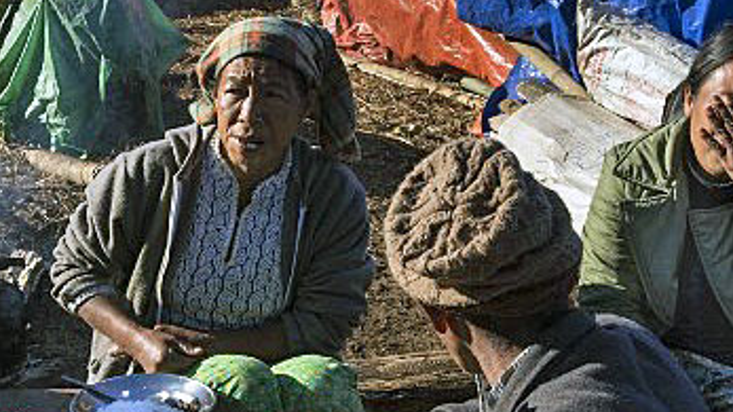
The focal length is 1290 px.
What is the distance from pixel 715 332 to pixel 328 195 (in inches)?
48.8

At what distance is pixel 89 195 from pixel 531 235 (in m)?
2.10

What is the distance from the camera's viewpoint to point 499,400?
211cm

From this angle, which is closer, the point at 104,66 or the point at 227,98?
the point at 227,98

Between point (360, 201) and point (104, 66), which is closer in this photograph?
point (360, 201)

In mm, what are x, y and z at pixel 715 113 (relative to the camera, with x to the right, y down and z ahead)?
(945, -255, 3703)

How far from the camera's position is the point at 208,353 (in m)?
3.64

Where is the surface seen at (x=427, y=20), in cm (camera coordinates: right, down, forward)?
(41, -127, 896)

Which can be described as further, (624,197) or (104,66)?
(104,66)

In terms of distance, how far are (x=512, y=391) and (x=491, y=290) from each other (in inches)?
6.6

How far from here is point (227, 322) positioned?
3.82 meters

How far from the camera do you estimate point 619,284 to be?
3.97 meters

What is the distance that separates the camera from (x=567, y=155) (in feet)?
20.7

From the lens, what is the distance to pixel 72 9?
7.64 meters

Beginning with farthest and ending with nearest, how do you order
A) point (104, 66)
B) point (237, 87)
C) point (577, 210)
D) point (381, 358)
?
point (104, 66), point (577, 210), point (381, 358), point (237, 87)

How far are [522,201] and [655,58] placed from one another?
4.59 metres

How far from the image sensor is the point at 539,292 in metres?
2.08

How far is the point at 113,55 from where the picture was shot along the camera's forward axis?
7.53 meters

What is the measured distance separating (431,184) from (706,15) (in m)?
4.72

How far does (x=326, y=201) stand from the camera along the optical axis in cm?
381

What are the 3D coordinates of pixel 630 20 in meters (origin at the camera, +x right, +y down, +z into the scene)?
(1.34, -0.95, 6.87)

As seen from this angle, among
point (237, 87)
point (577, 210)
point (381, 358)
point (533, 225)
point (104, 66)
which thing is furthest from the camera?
point (104, 66)

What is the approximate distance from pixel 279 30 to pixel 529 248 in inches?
70.9
